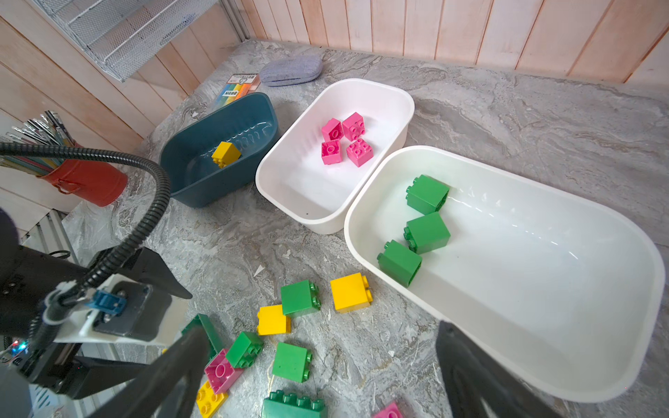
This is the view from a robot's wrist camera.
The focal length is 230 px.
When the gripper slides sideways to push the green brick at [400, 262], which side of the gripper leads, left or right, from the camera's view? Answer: Right
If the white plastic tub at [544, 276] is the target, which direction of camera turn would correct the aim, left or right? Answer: Right
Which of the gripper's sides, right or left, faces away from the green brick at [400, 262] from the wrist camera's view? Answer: Left
